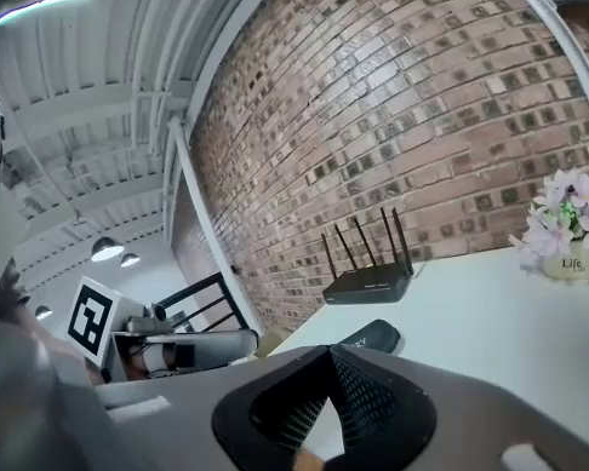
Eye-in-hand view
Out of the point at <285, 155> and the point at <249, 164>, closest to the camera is the point at <285, 155>.
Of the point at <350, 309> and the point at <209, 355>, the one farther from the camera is the point at <350, 309>.
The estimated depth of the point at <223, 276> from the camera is 60.0 in.
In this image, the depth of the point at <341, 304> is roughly 20.0 in.
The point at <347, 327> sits 15.2 in from the camera.
